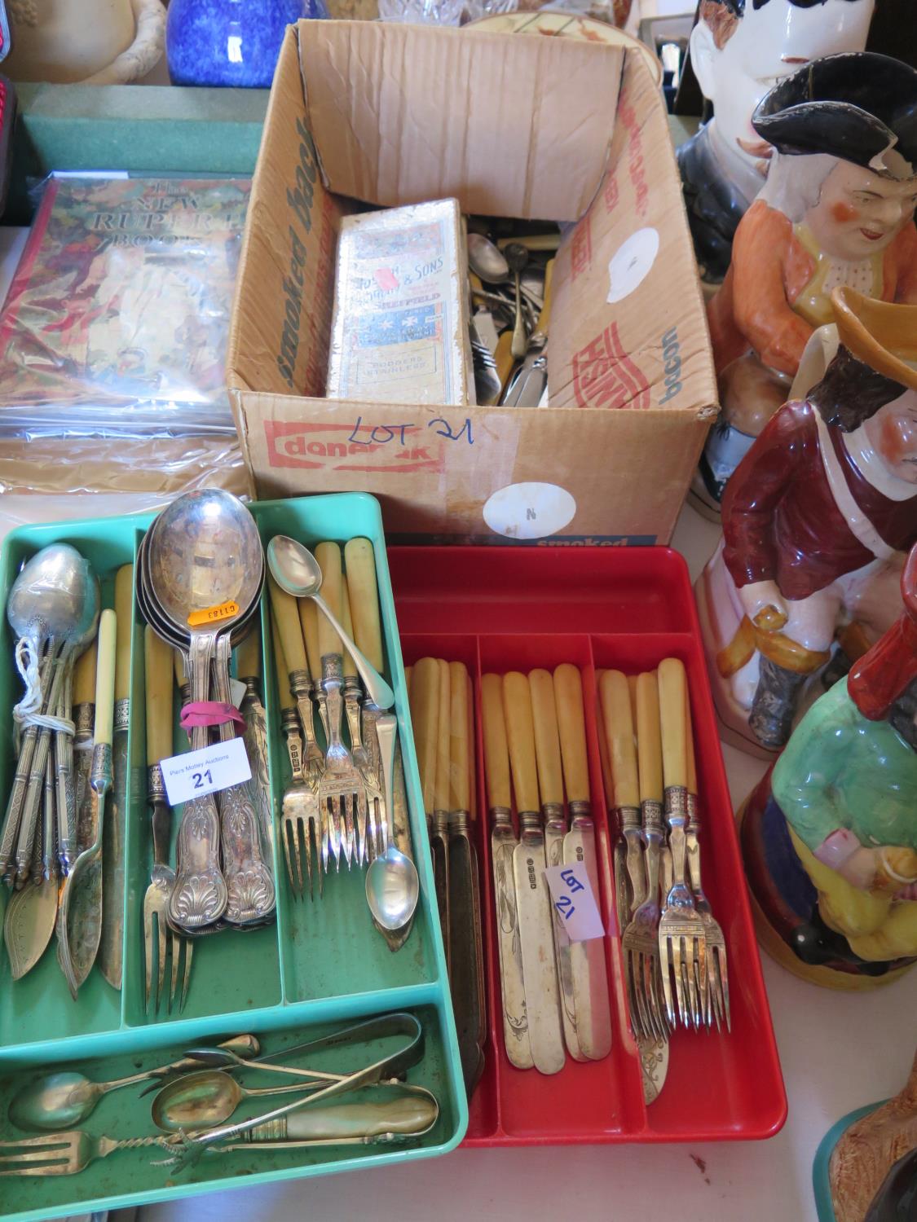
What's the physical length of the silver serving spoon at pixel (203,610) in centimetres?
It's about 21.5 centimeters long.
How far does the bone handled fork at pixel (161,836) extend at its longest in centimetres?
17.2 centimeters or so.
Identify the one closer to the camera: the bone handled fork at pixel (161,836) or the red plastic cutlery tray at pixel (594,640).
Closer: the bone handled fork
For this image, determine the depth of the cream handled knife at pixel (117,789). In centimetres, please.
I'd estimate 50.0 centimeters.
